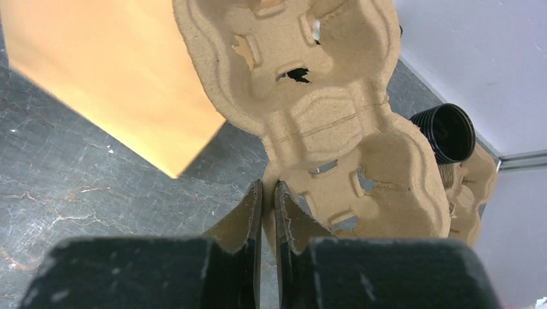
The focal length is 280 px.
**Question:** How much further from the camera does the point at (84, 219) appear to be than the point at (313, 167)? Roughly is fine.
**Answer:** 0.20 m.

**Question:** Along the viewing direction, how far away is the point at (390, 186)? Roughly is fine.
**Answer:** 0.17 m.

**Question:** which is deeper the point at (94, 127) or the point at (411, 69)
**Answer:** The point at (411, 69).

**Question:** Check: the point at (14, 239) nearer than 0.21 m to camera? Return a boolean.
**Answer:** False

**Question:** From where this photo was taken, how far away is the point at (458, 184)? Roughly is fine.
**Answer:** 0.49 m.

